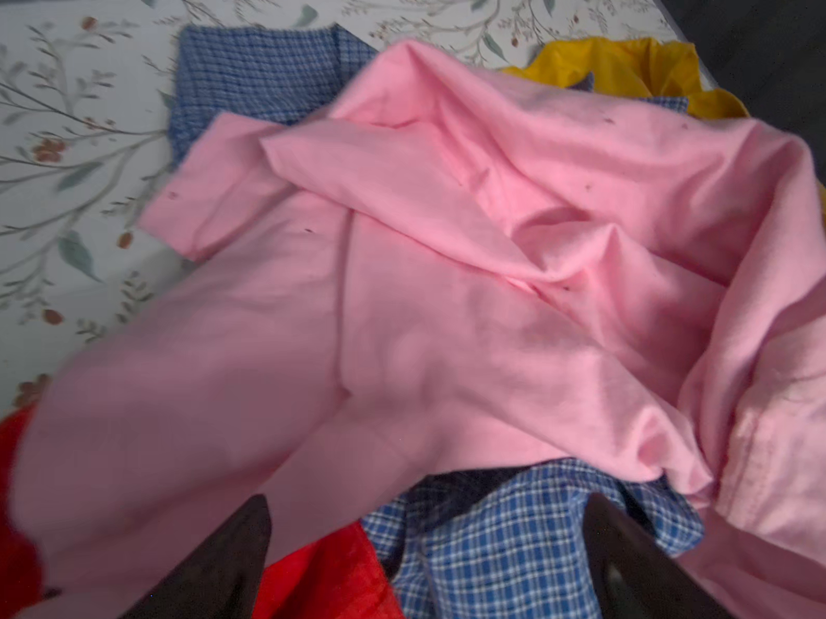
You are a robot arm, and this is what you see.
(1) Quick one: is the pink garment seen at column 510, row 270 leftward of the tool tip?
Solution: No.
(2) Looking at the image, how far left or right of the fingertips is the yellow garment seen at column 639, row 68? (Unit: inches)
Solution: 8.2in to the right.
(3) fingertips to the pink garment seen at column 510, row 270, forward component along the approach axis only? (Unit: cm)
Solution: About 10.1cm.
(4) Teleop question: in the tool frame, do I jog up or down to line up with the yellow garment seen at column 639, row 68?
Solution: Up.
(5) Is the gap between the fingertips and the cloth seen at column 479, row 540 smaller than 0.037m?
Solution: No.
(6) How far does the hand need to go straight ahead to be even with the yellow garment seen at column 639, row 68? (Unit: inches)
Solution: About 13.1in.
